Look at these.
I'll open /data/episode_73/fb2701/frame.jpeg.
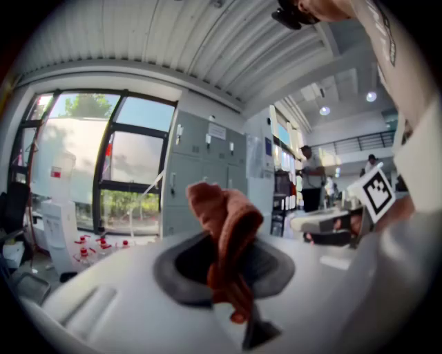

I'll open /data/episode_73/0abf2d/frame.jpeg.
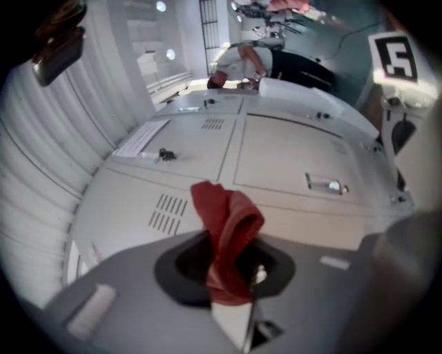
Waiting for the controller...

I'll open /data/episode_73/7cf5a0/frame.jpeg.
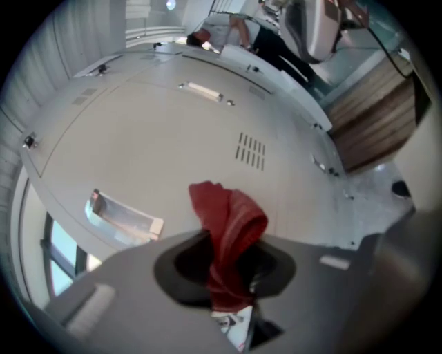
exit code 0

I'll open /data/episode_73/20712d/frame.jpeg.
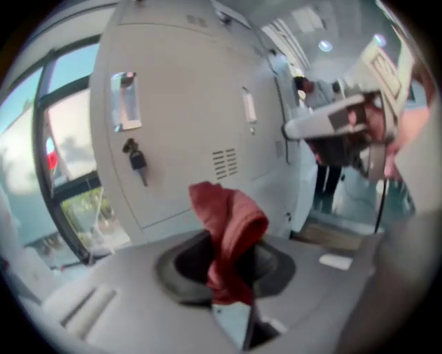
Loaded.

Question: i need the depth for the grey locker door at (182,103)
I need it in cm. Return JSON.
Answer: {"result_cm": 16}

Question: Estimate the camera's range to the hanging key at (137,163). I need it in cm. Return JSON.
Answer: {"result_cm": 13}

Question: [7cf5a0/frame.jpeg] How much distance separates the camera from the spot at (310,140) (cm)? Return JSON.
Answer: {"result_cm": 35}

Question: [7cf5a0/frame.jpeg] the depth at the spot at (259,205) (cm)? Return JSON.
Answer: {"result_cm": 16}

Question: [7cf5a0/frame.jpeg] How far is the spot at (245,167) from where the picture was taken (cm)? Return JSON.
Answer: {"result_cm": 17}

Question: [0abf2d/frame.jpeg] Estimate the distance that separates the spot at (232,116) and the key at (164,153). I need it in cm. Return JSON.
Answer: {"result_cm": 27}

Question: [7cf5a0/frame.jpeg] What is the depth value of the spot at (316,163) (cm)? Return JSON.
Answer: {"result_cm": 30}

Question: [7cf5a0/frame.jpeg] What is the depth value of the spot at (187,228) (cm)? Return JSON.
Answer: {"result_cm": 11}

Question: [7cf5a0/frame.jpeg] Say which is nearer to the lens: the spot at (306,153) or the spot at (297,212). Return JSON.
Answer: {"result": "spot at (297,212)"}

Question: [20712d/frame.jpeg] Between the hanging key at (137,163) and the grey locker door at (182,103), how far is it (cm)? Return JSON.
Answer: {"result_cm": 13}

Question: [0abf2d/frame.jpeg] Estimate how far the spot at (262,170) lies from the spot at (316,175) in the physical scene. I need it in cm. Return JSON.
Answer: {"result_cm": 13}

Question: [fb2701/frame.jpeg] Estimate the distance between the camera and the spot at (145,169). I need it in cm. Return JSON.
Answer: {"result_cm": 136}

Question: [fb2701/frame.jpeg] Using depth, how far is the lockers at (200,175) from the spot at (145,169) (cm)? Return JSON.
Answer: {"result_cm": 105}

